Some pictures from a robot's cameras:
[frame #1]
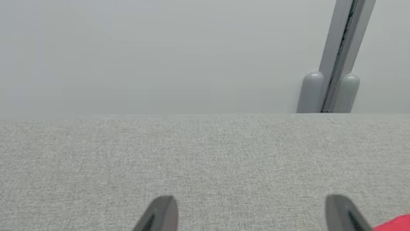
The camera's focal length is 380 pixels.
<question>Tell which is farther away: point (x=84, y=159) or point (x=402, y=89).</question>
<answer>Point (x=402, y=89).</answer>
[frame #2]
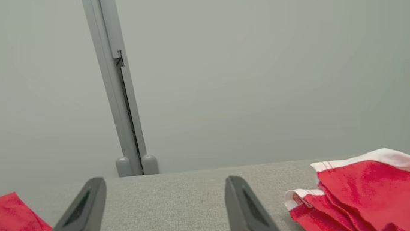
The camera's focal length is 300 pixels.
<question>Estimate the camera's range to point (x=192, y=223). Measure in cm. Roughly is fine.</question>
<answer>Roughly 30cm.</answer>
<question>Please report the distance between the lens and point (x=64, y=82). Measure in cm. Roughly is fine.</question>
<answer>Roughly 67cm.</answer>
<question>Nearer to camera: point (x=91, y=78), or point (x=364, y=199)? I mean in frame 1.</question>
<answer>Point (x=364, y=199).</answer>
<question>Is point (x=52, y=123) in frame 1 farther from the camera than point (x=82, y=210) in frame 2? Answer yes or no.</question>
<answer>Yes.</answer>
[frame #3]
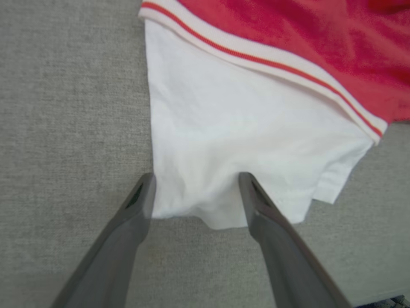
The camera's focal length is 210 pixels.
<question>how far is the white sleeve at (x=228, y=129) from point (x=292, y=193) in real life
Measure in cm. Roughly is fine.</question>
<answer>Roughly 6cm.</answer>
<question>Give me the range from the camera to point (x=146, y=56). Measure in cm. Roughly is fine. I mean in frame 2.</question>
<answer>Roughly 66cm.</answer>
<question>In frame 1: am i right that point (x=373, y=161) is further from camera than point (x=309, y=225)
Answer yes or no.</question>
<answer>Yes.</answer>
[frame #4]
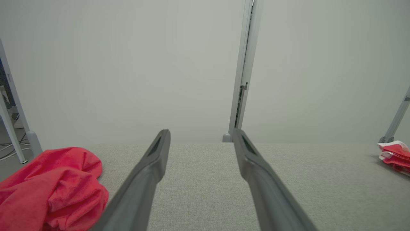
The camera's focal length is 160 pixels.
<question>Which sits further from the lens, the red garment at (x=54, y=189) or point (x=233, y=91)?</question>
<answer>Point (x=233, y=91).</answer>
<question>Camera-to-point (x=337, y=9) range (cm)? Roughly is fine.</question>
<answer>Roughly 64cm.</answer>
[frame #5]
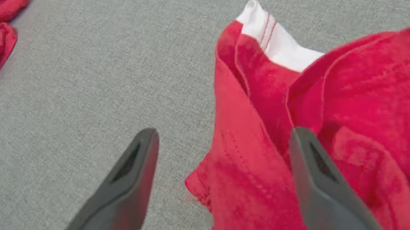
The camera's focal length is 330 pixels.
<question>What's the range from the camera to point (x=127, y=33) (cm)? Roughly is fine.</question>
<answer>Roughly 29cm.</answer>
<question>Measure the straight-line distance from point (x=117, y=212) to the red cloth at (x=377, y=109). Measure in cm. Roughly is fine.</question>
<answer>Roughly 10cm.</answer>
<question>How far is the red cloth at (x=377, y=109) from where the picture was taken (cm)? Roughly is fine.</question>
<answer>Roughly 12cm.</answer>
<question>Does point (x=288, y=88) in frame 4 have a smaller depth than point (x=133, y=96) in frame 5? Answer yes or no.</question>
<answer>No.</answer>
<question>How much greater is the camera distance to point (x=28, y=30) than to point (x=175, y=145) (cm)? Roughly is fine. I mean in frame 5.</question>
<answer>Roughly 15cm.</answer>
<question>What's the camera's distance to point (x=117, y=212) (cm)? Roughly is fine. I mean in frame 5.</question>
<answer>Roughly 7cm.</answer>
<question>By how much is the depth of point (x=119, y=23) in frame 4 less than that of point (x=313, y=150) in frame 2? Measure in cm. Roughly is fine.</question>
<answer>17cm.</answer>
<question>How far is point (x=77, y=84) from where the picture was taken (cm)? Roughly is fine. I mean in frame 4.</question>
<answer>Roughly 65cm.</answer>
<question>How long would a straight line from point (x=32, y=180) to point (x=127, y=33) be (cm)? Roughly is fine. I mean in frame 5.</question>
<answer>Roughly 15cm.</answer>
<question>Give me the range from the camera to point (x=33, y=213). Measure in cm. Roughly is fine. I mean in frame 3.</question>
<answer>Roughly 10cm.</answer>
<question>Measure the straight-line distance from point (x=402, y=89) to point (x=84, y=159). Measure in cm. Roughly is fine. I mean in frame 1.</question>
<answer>Roughly 65cm.</answer>
